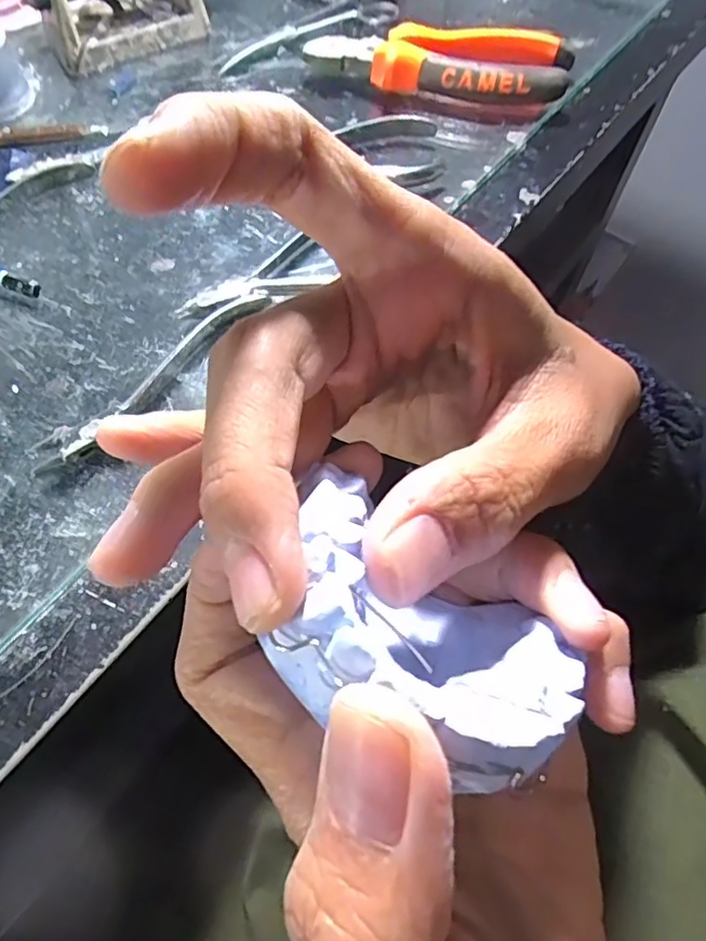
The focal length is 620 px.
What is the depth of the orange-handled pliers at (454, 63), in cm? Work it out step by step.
Edges: (303, 54), (571, 68)
Actual span across the line of sight ≈ 16.0 cm
Span in pixels = √((571 − 303)² + (68 − 54)²) = 268 px
Depth = focal length × actual span / span in pixels = 620 × 16.0 / 268 = 37.0 cm
